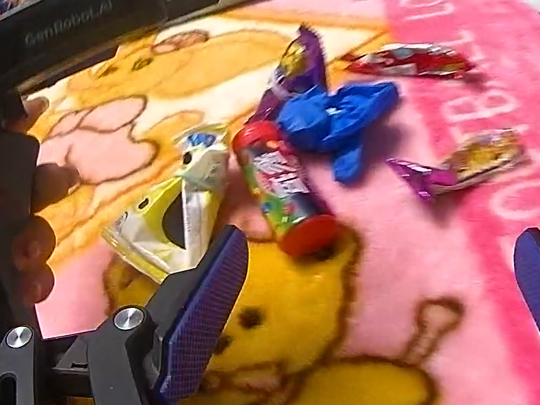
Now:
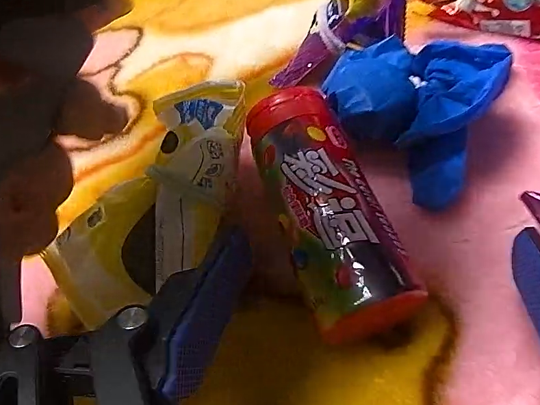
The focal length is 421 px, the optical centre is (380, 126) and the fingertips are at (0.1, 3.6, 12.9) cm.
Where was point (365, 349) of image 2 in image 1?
[307, 260]
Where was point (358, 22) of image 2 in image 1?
[296, 79]
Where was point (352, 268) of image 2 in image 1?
[293, 205]
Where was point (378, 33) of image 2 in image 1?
[310, 84]
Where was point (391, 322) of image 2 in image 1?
[322, 244]
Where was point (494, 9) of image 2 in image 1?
[389, 59]
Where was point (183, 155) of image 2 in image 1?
[196, 164]
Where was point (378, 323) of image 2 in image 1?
[314, 244]
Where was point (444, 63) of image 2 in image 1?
[350, 98]
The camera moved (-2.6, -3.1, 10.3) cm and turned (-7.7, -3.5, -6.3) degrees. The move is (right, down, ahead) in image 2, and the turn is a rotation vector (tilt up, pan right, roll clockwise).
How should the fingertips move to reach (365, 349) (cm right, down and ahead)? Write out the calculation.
Same point in image 1: (307, 260)
Lens distortion: too large to triangulate
Depth ~ 11.8 cm
Right of the camera ~ -0.5 cm
Down from the camera ~ 7.0 cm
Offset = (right, down, depth) - fingertips = (-0.5, 7.0, 11.8) - (0.1, 3.6, 12.9) = (-0.6, 3.4, -1.1) cm
Between the fingers? no
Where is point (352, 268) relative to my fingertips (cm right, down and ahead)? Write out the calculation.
Same point in image 1: (293, 205)
Lens distortion: small
Corrected for the turn = (293, 205) rotated by (7.7, 3.5, 6.3) degrees = (316, 139)
Parallax in y = 139 - 268 = -129 px
Pixels from centre = 139 - 126 = 13 px
Depth = (focal length * move down - pixels from centre * move ahead) / parallax = (421 * (-3.1) - 13 * 10.3) / (-129) = (-1305.1 - 133.9) / (-129) = -1439 / (-129) = 11.2 cm
Right of the camera ~ -0.8 cm
Down from the camera ~ 4.0 cm
Offset = (right, down, depth) - fingertips = (-0.8, 4.0, 11.2) - (0.1, 3.6, 12.9) = (-0.9, 0.4, -1.7) cm
Between the fingers? yes
